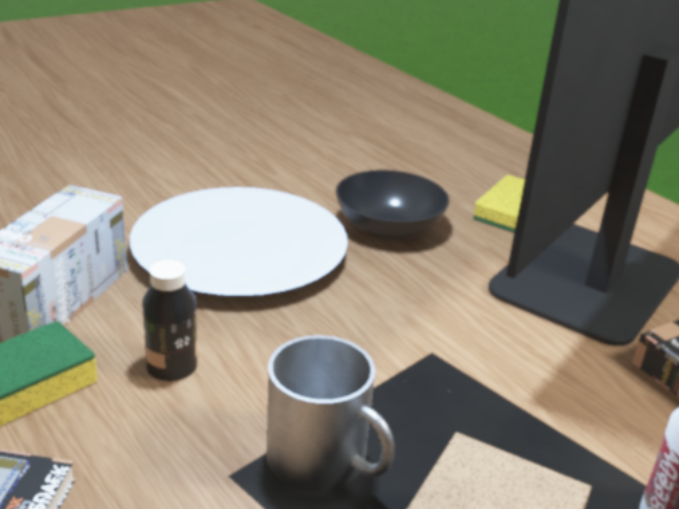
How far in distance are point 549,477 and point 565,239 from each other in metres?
0.49

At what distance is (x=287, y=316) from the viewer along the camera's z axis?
88.7 cm

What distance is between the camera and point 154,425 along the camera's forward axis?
0.73 metres

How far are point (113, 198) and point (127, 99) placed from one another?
540 mm

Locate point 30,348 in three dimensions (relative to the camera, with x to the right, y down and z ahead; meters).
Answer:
(-0.277, 0.085, 0.763)

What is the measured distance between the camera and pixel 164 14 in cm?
182.4

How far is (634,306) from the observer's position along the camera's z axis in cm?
92.9

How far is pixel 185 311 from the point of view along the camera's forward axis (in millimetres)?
755

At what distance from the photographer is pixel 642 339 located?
2.743ft

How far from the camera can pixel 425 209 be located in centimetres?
108.1

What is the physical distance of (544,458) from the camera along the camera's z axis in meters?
0.73

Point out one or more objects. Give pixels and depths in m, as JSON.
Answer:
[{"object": "bottle", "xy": [169, 323], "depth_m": 0.753}, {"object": "monitor", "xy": [612, 118], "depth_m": 0.819}, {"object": "sponge", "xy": [22, 374], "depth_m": 0.732}]

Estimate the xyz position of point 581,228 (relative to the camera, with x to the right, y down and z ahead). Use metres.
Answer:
(0.311, -0.034, 1.080)
